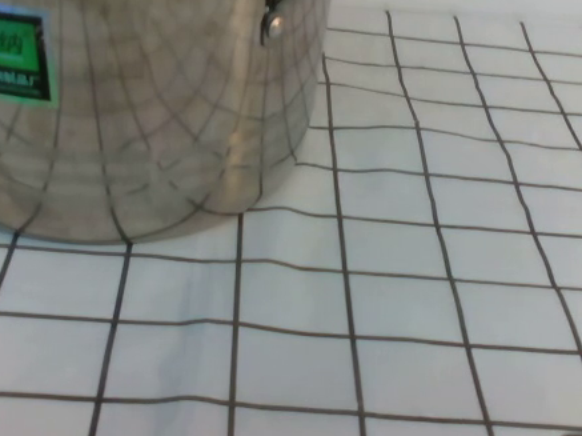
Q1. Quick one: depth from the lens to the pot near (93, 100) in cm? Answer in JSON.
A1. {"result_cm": 30.2}

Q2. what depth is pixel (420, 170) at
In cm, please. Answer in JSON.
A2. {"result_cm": 43.0}

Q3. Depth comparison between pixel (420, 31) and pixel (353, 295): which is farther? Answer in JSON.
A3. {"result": "pixel (420, 31)"}

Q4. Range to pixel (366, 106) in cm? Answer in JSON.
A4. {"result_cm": 47.5}

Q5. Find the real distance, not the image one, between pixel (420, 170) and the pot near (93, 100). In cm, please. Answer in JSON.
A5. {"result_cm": 19.1}

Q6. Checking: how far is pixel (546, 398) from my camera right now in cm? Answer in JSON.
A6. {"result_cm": 31.6}

